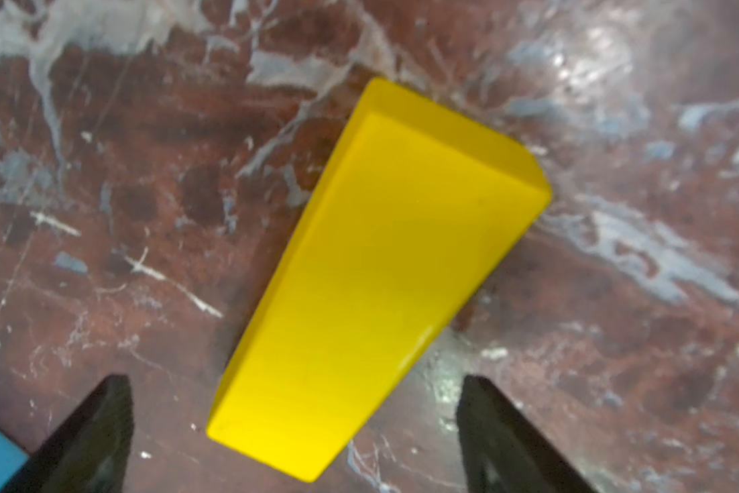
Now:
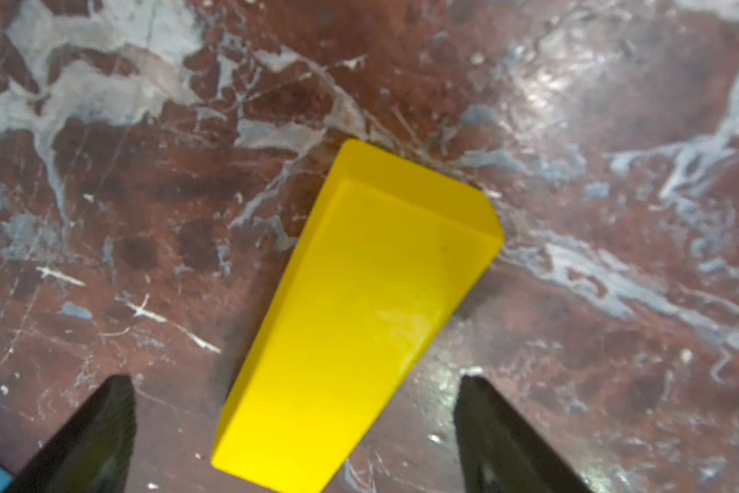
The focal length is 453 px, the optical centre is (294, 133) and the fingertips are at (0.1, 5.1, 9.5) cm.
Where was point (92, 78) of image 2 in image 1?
out of view
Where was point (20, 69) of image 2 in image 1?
out of view
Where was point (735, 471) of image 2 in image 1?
out of view
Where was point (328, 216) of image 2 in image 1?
[347, 167]
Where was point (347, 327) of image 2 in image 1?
[362, 293]
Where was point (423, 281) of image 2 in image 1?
[453, 243]
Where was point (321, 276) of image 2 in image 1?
[334, 236]
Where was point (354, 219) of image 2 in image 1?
[376, 171]
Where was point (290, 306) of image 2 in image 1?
[298, 269]
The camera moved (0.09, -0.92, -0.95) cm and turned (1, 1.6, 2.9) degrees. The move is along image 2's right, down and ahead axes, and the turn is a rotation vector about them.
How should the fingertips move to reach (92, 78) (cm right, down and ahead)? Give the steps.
Match in image 1: out of view, so can't triangulate
Depth by eye ≈ 9.1 cm
Right of the camera = (x − centre x) × depth / focal length = (92 − 294) × 9.1 / 453 = -4.1 cm
Down from the camera = (y − centre y) × depth / focal length = (78 − 133) × 9.1 / 453 = -1.1 cm
Offset = (right, down, depth) − fingertips = (-4.1, -1.1, 9.1) − (0.1, 5.1, 9.5) = (-4.2, -6.2, -0.4) cm
Would the fingertips close on that exact spot? no
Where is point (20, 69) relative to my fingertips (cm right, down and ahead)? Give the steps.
Match in image 1: out of view, so can't triangulate
Depth by eye ≈ 9.2 cm
Right of the camera = (x − centre x) × depth / focal length = (20 − 294) × 9.2 / 453 = -5.6 cm
Down from the camera = (y − centre y) × depth / focal length = (69 − 133) × 9.2 / 453 = -1.3 cm
Offset = (right, down, depth) − fingertips = (-5.6, -1.3, 9.2) − (0.1, 5.1, 9.5) = (-5.7, -6.4, -0.3) cm
Would the fingertips close on that exact spot? no
